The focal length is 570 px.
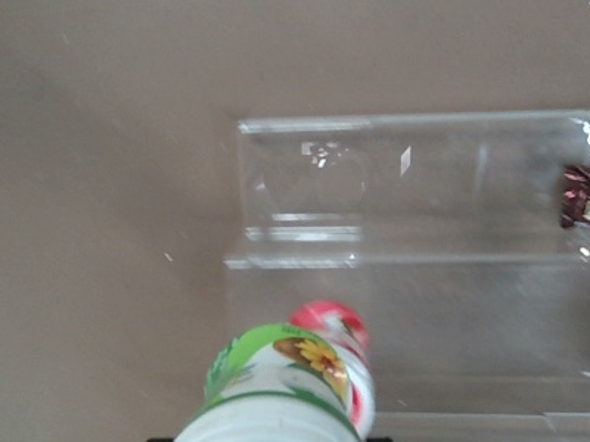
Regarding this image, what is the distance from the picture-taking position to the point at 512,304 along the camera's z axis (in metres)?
0.39

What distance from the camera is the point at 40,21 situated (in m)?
0.42

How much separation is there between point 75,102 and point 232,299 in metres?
0.19

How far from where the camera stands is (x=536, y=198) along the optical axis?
40.5 cm

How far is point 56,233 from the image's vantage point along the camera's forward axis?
0.46 meters

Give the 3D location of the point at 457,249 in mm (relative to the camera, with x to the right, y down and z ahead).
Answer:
(116, 21, 403)

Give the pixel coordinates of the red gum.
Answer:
(331, 327)

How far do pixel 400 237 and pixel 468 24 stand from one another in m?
0.15

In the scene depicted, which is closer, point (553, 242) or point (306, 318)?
point (306, 318)

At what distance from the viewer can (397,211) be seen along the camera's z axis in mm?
418

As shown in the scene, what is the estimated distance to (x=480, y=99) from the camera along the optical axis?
39.8 cm

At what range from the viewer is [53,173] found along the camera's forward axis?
17.60 inches

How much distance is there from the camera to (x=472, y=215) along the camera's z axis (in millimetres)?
410

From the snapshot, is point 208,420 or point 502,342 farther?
point 502,342

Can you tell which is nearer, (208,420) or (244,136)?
(208,420)

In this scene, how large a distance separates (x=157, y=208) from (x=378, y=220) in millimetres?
169

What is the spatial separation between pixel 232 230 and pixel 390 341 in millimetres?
145

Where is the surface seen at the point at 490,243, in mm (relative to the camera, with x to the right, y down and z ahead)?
(142, 17, 410)
